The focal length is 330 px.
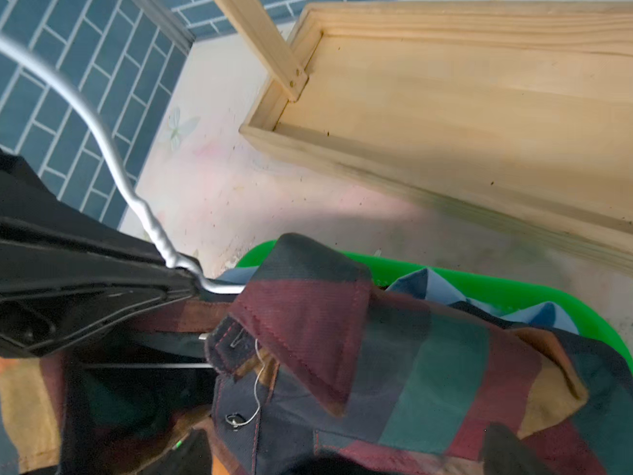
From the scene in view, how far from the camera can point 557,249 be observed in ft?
1.039

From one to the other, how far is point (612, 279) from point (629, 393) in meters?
0.166

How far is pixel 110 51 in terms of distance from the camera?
0.707 metres

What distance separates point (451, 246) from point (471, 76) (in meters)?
0.221

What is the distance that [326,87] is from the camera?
0.541 meters

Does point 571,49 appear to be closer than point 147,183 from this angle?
Yes

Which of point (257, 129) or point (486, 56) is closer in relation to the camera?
point (486, 56)

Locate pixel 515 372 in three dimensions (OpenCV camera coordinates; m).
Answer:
(0.106, 0.067, 0.164)

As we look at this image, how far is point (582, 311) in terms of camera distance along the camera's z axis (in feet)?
0.730

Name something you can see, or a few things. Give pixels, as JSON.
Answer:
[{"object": "white wire hanger", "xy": [107, 146]}]

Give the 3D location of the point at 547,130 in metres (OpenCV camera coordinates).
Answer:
(0.265, -0.113, 0.359)

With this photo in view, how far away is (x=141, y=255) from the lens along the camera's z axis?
0.141 meters

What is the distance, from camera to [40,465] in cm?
17.0

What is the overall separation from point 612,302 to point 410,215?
217 millimetres

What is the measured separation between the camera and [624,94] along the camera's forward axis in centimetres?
33.5

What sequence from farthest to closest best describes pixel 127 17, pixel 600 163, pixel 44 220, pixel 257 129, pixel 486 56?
pixel 127 17 → pixel 257 129 → pixel 486 56 → pixel 600 163 → pixel 44 220

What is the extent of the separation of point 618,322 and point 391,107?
0.355m

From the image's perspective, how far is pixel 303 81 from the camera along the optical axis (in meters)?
0.562
